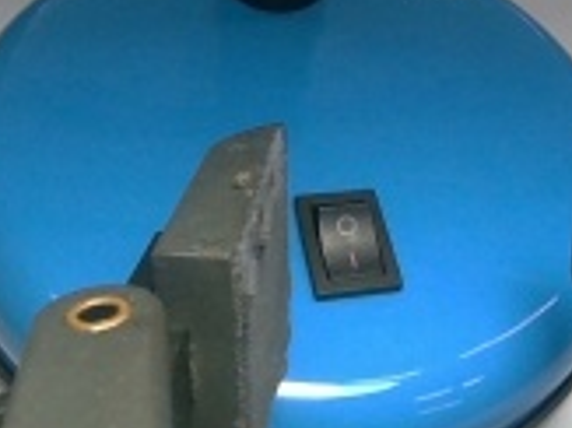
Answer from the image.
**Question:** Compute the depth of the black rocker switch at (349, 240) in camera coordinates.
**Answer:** Close to 13.1cm.

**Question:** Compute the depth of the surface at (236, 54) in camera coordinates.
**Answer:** Close to 15.8cm.

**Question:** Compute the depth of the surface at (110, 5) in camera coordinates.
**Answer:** Close to 16.5cm.

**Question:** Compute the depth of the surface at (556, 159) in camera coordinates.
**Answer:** Close to 14.8cm.

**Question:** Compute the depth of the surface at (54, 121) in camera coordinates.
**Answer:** Close to 14.5cm.

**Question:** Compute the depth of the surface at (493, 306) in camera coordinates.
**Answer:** Close to 12.8cm.

